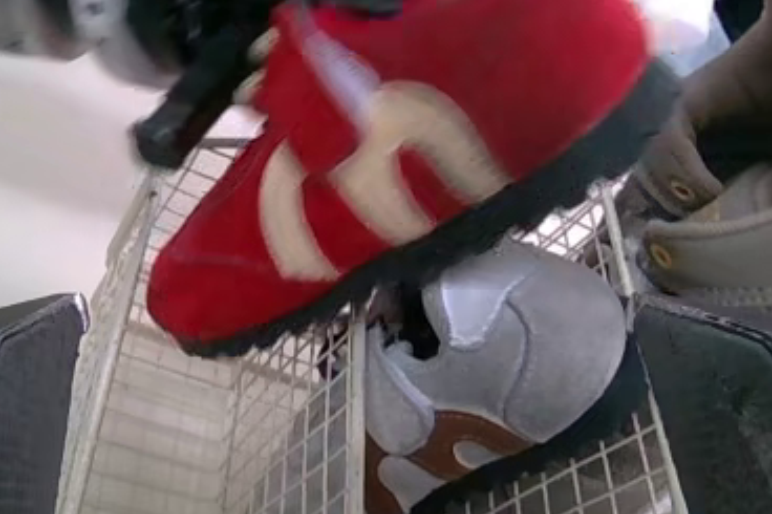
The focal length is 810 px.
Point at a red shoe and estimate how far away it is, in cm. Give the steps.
Pixel: (431, 131)
Opposite edges: (274, 19), (469, 252)
Span in pixels = sqrt((469 - 274)^2 + (252 - 19)^2) = 304 px
Actual span: about 6.5 cm
Depth = focal length * actual span / span in pixels = 810 * 6.5 / 304 = 17.3 cm
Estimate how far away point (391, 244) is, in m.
0.180
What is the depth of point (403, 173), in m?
0.167
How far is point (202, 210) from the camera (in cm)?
20.5
